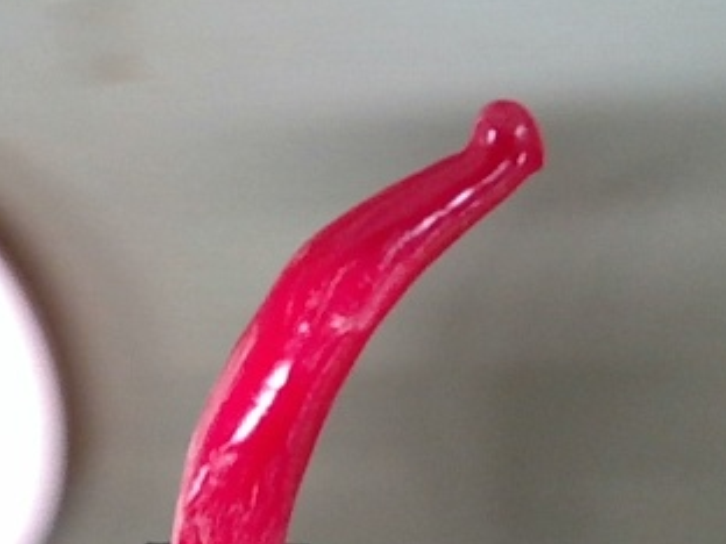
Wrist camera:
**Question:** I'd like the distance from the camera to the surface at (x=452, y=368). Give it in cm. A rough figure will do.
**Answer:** It's 29 cm away.

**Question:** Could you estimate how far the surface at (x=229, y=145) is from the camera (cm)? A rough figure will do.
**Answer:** Close to 29 cm.

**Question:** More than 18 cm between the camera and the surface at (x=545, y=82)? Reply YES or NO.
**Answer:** YES

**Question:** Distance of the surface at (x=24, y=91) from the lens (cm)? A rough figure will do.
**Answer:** Roughly 30 cm from the viewpoint.

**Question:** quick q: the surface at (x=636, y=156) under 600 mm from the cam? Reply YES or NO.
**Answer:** YES

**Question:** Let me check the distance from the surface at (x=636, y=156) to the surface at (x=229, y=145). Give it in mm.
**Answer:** roughly 123 mm

